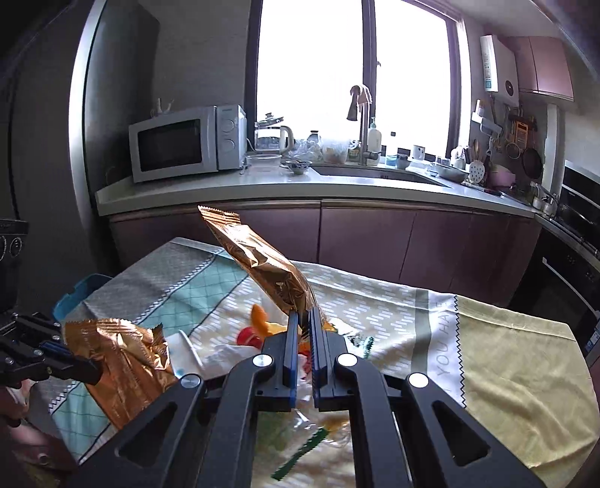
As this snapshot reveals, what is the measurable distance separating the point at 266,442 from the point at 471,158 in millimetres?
1773

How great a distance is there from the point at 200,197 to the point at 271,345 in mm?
615

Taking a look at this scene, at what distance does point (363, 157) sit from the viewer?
1072 millimetres

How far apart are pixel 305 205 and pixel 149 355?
600 millimetres

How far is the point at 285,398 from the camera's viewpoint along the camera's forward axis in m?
0.064

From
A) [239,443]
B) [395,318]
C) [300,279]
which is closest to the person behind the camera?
[239,443]

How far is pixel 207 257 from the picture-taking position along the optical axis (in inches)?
16.48

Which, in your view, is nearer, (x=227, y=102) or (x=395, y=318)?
(x=395, y=318)

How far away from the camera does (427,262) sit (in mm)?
841

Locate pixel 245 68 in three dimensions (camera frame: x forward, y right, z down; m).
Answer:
(0.827, -0.280, -0.955)

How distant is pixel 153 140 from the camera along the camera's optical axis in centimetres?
63.9

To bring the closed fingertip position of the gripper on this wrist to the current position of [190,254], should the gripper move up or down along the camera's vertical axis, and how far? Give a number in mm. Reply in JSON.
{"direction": "up", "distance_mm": 48}

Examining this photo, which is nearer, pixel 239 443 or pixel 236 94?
pixel 239 443

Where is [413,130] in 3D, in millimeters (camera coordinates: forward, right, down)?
(1220, 742, -863)

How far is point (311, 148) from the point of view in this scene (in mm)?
1052

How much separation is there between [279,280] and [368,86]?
143.6 centimetres

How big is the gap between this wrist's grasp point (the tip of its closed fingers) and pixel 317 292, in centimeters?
21.7

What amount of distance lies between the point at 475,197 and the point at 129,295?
119.0 centimetres

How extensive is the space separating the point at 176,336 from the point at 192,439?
0.647ft

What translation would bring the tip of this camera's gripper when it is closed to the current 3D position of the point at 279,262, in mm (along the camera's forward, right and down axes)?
(2, -13, -35)

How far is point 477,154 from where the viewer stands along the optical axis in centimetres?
113.0

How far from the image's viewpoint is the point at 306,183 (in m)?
0.628

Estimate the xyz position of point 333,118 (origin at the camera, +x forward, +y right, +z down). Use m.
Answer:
(1.128, 0.184, -0.809)

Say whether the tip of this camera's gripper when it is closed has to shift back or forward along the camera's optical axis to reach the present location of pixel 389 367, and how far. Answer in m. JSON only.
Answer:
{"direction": "forward", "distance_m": 0.100}

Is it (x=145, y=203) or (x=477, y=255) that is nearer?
(x=145, y=203)

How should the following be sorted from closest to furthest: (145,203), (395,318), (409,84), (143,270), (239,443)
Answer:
(239,443), (395,318), (143,270), (145,203), (409,84)

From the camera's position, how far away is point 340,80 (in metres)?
1.013
